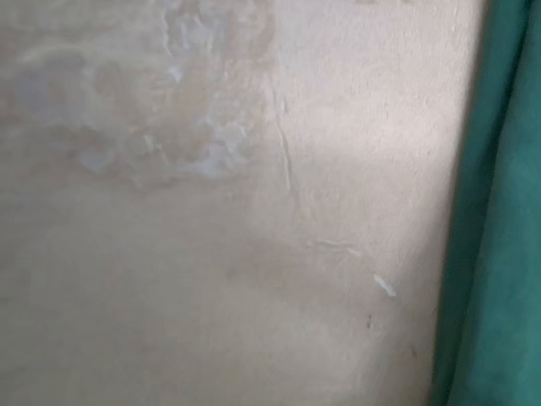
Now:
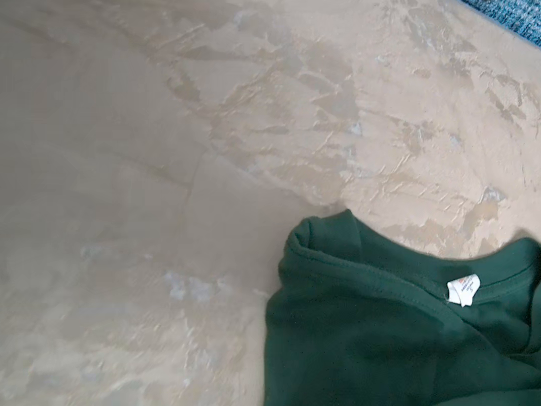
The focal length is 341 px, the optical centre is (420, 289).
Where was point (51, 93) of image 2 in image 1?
out of view
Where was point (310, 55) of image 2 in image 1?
out of view
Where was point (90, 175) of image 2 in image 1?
out of view
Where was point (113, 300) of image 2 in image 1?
out of view
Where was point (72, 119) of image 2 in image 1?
out of view
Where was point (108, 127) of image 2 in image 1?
out of view
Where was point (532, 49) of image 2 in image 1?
out of view
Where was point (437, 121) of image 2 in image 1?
out of view
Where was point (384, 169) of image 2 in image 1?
out of view
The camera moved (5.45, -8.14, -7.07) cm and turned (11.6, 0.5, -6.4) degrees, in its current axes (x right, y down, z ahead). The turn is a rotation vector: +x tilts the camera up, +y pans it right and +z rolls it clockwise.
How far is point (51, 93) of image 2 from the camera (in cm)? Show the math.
In image 1: out of view, so can't triangulate
Depth: about 15.4 cm
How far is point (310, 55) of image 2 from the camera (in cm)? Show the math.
In image 1: out of view, so can't triangulate
Depth: about 21.1 cm
